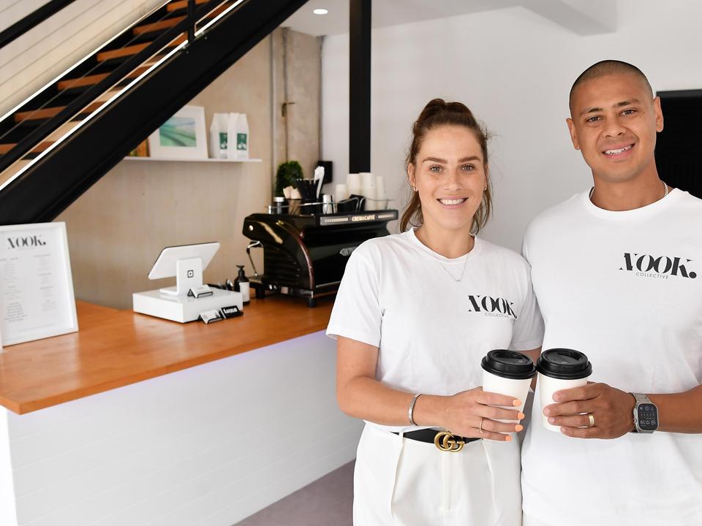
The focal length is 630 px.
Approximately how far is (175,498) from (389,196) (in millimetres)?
3772

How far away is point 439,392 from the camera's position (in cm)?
156

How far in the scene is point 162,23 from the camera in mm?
3944

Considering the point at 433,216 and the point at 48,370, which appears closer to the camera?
the point at 433,216

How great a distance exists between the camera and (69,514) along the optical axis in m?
2.32

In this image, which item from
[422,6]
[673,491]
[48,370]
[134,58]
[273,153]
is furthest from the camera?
[273,153]

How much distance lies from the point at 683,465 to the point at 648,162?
72 cm

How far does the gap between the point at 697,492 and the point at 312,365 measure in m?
2.05

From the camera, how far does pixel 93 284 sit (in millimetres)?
4597

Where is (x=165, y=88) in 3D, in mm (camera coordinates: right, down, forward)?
(-907, -857, 3097)

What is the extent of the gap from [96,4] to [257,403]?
2.97m

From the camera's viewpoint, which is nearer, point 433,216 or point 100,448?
point 433,216

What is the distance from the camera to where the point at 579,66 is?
4650 millimetres

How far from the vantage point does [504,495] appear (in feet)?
5.14

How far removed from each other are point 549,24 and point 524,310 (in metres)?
3.78

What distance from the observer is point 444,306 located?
1586mm

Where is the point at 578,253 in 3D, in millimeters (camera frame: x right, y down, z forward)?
(571, -25, 1565)

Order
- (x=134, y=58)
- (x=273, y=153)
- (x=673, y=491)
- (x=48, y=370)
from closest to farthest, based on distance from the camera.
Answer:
(x=673, y=491), (x=48, y=370), (x=134, y=58), (x=273, y=153)

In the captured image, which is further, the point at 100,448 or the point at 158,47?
the point at 158,47

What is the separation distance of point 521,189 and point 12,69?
365 centimetres

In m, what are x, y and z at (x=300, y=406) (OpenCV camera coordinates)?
(-0.26, 0.73, 3.20)

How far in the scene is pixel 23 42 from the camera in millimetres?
3952

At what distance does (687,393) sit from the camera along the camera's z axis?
1.37m
